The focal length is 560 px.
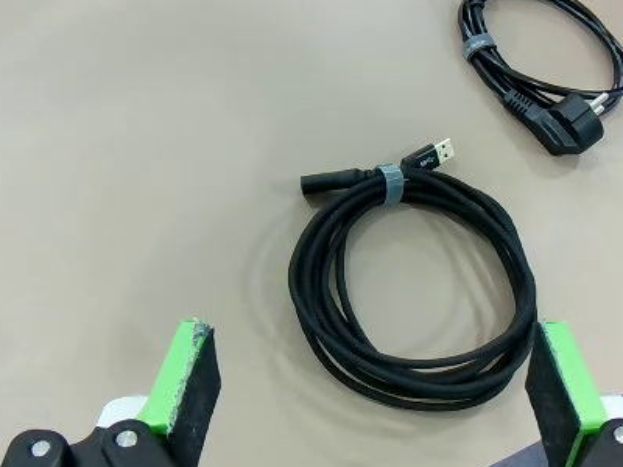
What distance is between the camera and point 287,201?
1.040 feet

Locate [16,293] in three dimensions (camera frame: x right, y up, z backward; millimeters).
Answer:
(-159, -34, -276)

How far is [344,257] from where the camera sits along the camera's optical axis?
0.297 m

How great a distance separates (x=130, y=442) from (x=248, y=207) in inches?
8.92

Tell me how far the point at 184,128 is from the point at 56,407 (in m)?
0.176

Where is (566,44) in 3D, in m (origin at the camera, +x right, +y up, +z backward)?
(0.205, 0.152, -0.406)

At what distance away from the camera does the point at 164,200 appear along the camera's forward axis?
1.014 ft

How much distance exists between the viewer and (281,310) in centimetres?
28.9

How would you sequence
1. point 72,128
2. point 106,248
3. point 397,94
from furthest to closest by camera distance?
point 397,94, point 72,128, point 106,248

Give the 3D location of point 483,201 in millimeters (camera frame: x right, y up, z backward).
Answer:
(98, 18, -311)

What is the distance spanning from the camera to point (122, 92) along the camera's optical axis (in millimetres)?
339

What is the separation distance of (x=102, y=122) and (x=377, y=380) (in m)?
0.222

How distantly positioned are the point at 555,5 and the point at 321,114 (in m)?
0.251

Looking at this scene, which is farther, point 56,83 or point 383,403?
point 56,83

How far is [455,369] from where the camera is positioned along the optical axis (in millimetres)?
270

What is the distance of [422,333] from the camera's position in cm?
29.0

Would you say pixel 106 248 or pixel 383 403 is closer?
pixel 383 403

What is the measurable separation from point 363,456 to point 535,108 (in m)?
0.244

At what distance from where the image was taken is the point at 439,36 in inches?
15.39

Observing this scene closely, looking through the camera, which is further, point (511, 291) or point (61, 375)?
point (511, 291)

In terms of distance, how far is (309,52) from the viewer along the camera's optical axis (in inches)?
14.52

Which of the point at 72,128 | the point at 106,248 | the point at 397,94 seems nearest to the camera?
the point at 106,248

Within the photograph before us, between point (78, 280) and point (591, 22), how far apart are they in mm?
428
